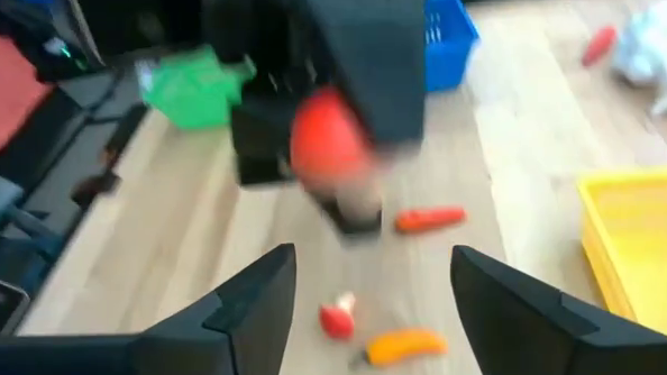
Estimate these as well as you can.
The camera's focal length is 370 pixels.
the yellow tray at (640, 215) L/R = right
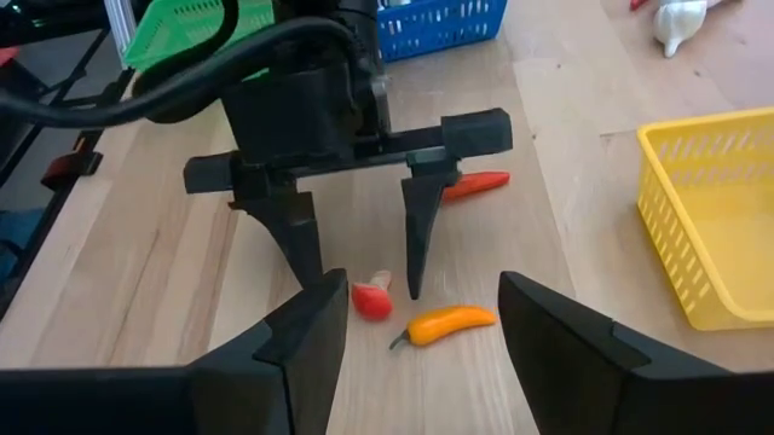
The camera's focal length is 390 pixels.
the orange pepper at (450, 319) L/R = right
